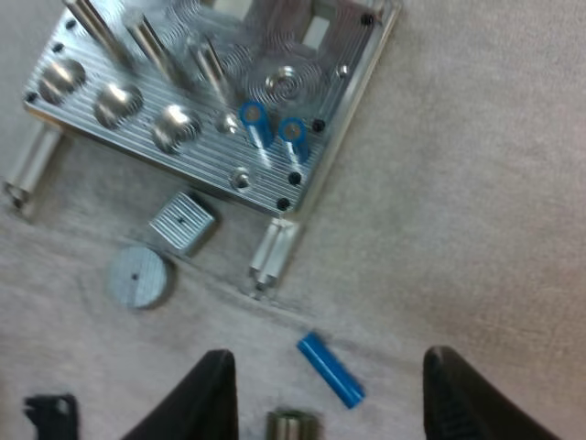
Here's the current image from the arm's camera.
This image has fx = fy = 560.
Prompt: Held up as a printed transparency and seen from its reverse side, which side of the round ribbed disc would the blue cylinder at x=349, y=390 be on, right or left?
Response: Left

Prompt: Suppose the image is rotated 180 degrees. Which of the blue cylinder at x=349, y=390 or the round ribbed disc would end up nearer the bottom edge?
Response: The round ribbed disc

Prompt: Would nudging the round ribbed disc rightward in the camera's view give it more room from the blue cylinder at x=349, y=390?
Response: No

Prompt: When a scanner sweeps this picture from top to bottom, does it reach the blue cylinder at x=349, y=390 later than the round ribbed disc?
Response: Yes

